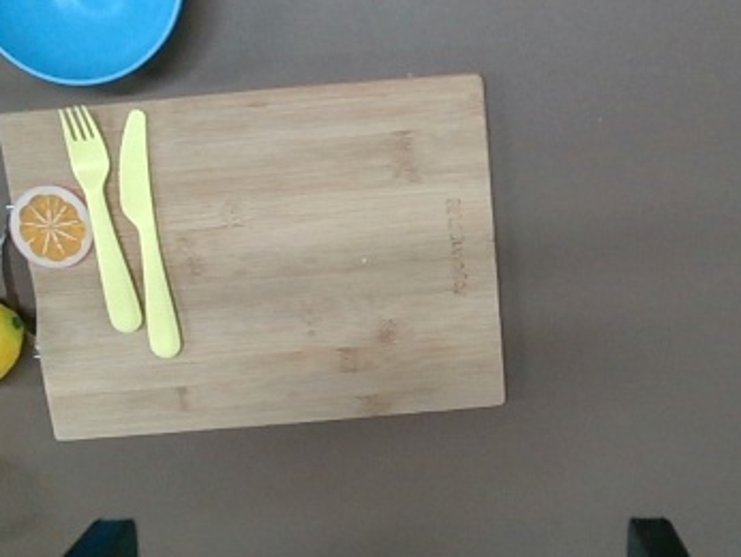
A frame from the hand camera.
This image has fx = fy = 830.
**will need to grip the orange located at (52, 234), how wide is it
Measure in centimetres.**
Roughly 5.3 cm

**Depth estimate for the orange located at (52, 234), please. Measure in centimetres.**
Roughly 56.6 cm

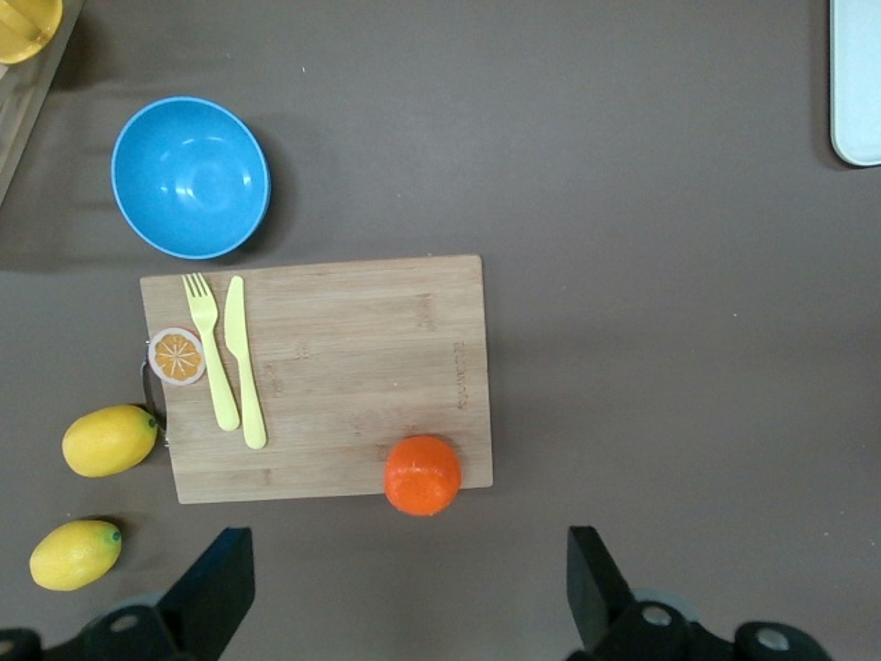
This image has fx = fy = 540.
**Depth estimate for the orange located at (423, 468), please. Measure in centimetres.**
Roughly 48.5 cm

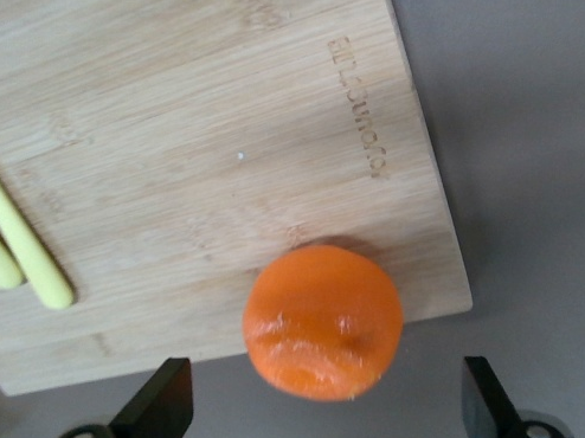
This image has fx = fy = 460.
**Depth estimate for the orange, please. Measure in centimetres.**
Roughly 19.5 cm

